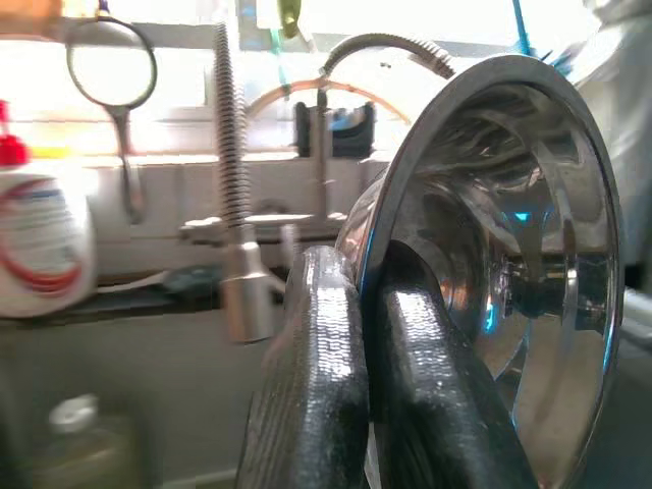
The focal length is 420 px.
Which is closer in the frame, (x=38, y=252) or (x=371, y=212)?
(x=371, y=212)

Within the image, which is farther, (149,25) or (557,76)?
(149,25)

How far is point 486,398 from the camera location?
5.1 centimetres

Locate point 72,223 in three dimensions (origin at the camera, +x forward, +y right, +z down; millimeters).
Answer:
(365, -231, -18)

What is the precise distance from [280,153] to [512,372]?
35.8 centimetres

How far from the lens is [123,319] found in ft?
1.24

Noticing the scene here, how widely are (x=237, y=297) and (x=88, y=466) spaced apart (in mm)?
271

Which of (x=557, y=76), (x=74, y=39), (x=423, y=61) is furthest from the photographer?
(x=74, y=39)

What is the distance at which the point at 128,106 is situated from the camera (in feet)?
1.25

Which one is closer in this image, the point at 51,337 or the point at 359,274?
the point at 359,274

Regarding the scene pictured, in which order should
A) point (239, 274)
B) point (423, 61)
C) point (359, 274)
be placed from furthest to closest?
point (423, 61) > point (239, 274) > point (359, 274)

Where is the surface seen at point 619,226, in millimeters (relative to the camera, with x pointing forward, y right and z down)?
(130, 94, -5)

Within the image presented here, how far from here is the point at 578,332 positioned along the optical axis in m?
0.14

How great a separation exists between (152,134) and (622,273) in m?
0.41

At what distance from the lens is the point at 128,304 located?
38.6 centimetres

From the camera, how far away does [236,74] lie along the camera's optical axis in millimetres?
225

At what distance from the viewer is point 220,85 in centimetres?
22.2

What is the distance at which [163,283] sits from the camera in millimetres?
405

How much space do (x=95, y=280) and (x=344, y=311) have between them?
1.376ft

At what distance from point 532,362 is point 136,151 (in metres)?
0.40

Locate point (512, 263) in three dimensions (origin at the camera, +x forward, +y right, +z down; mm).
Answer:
(142, 65, 7)

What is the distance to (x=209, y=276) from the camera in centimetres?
40.2

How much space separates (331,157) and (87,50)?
0.820 ft
